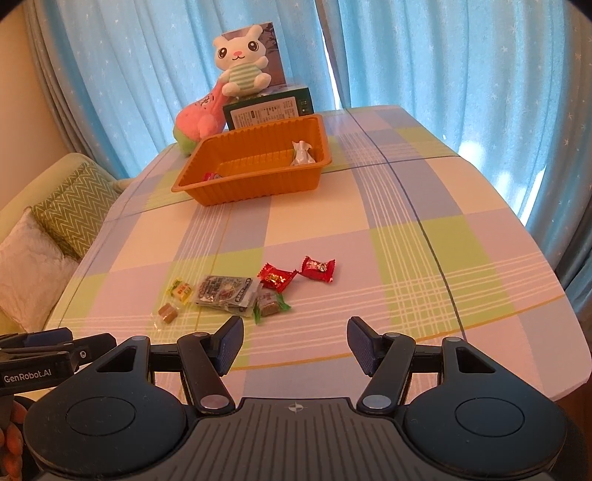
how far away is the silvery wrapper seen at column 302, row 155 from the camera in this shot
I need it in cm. Roughly 49.4 cm from the viewpoint.
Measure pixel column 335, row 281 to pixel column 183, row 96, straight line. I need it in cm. The distance is about 98.4 cm.
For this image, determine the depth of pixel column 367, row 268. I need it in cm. Roughly 31.9 cm.
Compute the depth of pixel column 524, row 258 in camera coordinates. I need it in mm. The depth is 269 mm.
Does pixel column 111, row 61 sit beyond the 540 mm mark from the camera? Yep
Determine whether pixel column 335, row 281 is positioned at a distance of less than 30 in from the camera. Yep
